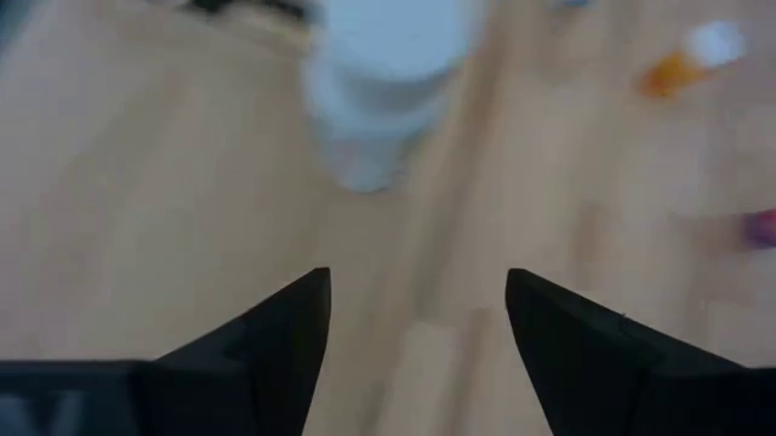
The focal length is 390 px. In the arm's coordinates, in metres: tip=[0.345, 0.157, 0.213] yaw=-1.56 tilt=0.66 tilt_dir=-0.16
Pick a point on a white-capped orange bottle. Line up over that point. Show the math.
White-capped orange bottle: at (712, 47)
Spot straight below the gripper: (369, 324)
Offset right in the picture ≈ 0.311 m
Offset up in the picture ≈ 0.245 m
Picture right, in the arm's axes = (cos(yaw), sin(yaw)) = (cos(-1.56), sin(-1.56)) = (0.011, -1.000)
Picture up, in the arm's axes = (-sin(yaw), cos(yaw)) = (1.000, 0.011)
Move = offset right × picture right + offset up × picture up = 0.311 × (0.011, -1.000) + 0.245 × (1.000, 0.011) = (0.248, -0.308) m
New position = tip + move = (0.345, 0.157) + (0.248, -0.308) = (0.593, -0.151) m
Length of the move = √(0.248² + (-0.308)²) = 0.395 m
Lined up before the move (within 0.02 m)? 0.395 ≥ 0.02, so no
